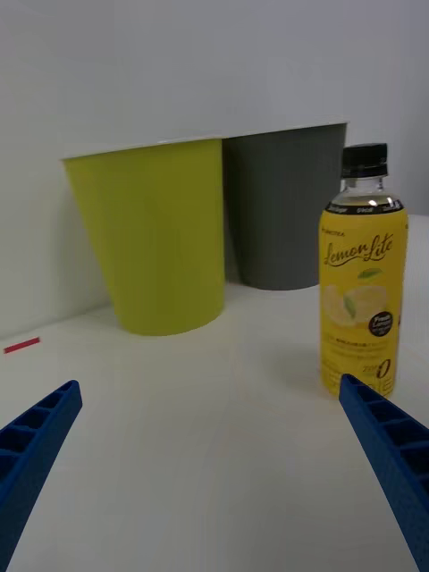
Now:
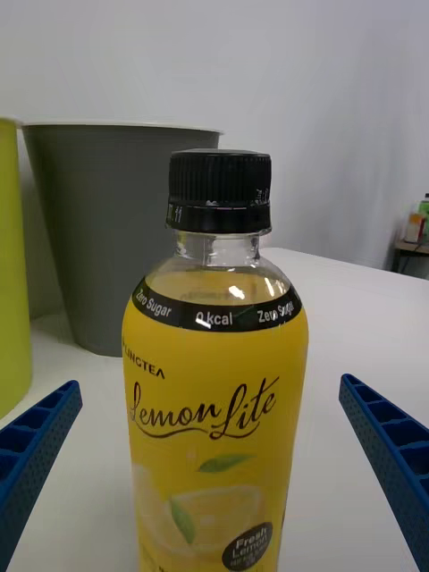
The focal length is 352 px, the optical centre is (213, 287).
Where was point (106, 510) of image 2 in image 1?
[291, 354]
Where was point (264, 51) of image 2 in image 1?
[380, 34]
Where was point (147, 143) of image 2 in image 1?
[299, 138]
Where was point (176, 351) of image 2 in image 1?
[349, 224]
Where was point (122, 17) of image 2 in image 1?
[264, 44]
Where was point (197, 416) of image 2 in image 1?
[358, 250]
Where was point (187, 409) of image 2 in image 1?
[354, 248]
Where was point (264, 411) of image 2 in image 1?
[387, 249]
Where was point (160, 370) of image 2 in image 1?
[342, 233]
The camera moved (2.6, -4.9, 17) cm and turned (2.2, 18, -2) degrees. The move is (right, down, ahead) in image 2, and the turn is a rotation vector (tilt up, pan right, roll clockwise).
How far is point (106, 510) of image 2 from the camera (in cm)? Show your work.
In image 1: (291, 354)
Lens distortion: small
With the camera's turn undone = (291, 354) rotated by (-2.2, -18, 2) degrees = (177, 368)
Parallax in y = 368 - 510 = -142 px
Pixels from centre = 368 - 287 = 81 px
Depth = (focal length * move down - pixels from centre * move ahead) / parallax = (352 * (-4.9) - 81 * 17) / (-142) = (-1724.8 - 1377) / (-142) = -3101.8 / (-142) = 21.8 cm
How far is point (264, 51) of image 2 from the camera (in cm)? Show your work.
In image 1: (380, 34)
Lens distortion: small
With the camera's turn undone = (380, 34) rotated by (-2.2, -18, 2) degrees = (263, 79)
Parallax in y = 79 - 51 = 28 px
Pixels from centre = 79 - 287 = -208 px
Depth = (focal length * move down - pixels from centre * move ahead) / parallax = (352 * (-4.9) - (-208) * 17) / 28 = (-1724.8 - (-3536)) / 28 = 1811.2 / 28 = 64.7 cm
